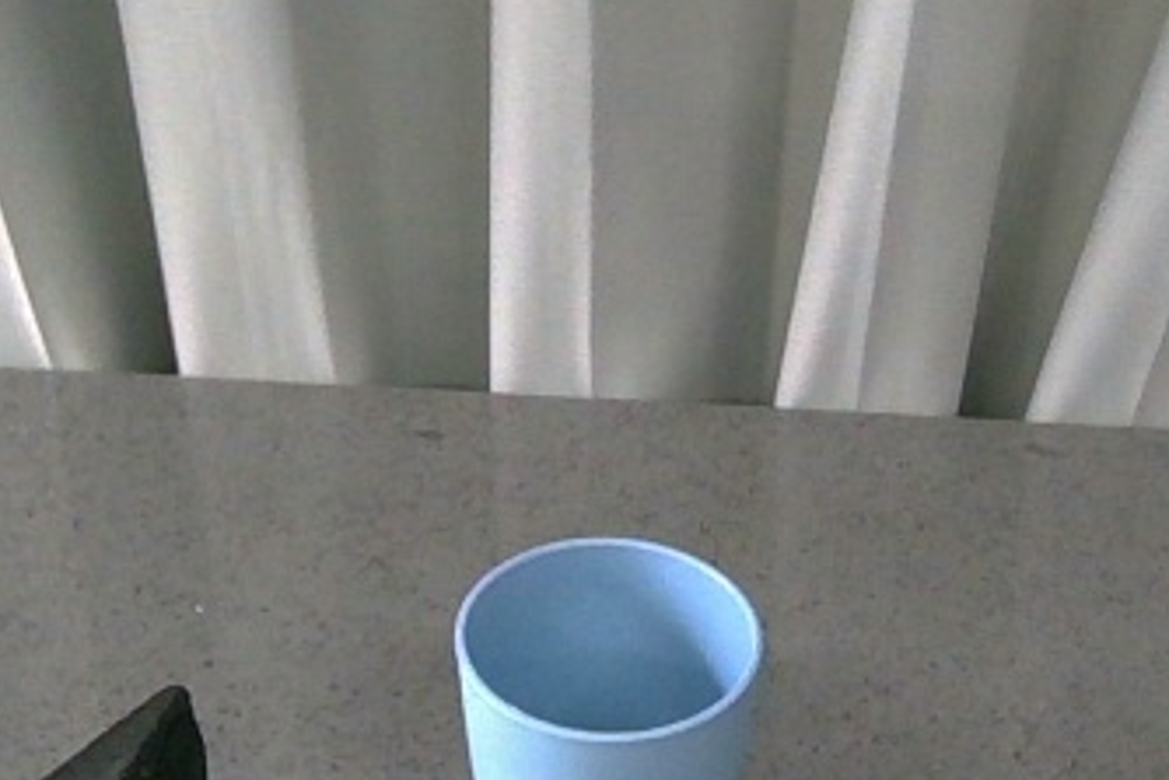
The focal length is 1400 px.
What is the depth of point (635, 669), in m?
0.410
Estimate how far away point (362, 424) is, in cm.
64.1
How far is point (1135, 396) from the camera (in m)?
0.657
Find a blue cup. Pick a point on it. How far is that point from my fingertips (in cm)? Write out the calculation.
Where the fingertips would meet: pixel (765, 741), depth: about 10.2 cm
Blue cup: pixel (610, 743), depth: about 32.7 cm
Forward = object depth - fingertip depth = 32.7 - 10.2 = 22.5 cm
Right of the fingertips: about -1.7 cm
Down from the fingertips: about 4.8 cm
Straight-line distance = sqrt(forward^2 + right^2 + down^2) = sqrt(22.5^2 + (-1.7)^2 + 4.8^2) = 23.1 cm
